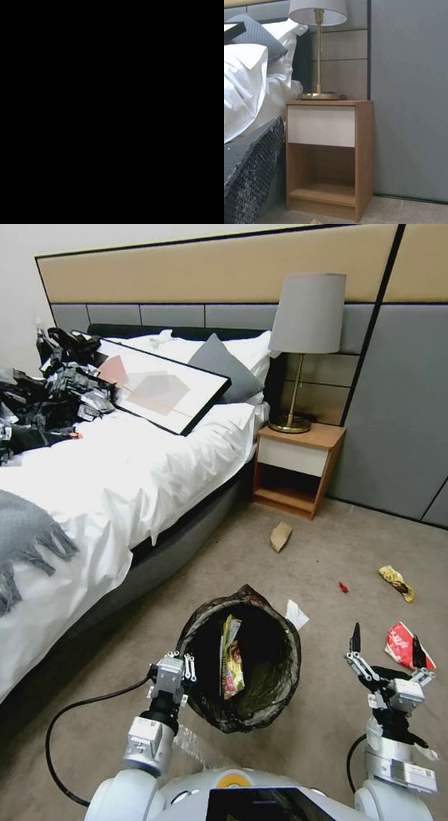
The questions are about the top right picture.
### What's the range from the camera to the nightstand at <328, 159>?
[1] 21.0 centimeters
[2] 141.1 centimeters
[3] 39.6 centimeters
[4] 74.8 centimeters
2

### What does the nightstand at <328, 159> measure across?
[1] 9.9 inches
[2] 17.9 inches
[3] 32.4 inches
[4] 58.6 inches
2

